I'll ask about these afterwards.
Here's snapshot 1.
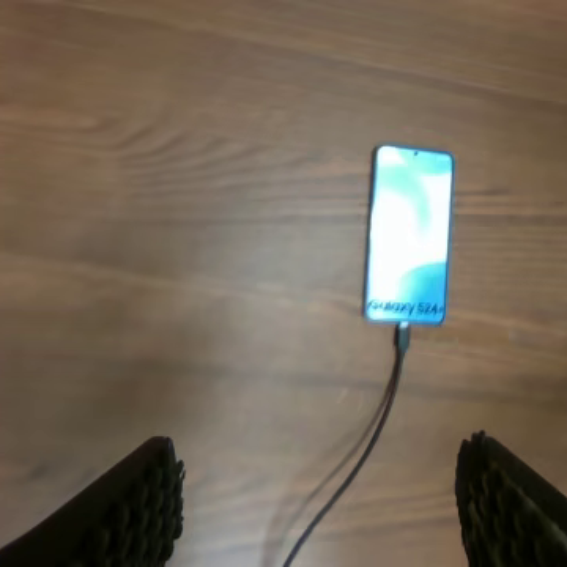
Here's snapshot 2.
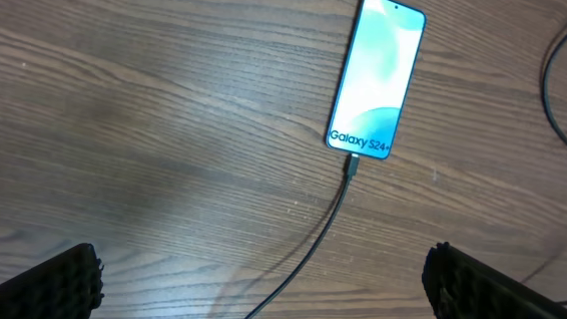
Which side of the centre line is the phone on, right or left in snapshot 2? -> right
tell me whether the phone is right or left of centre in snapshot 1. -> right
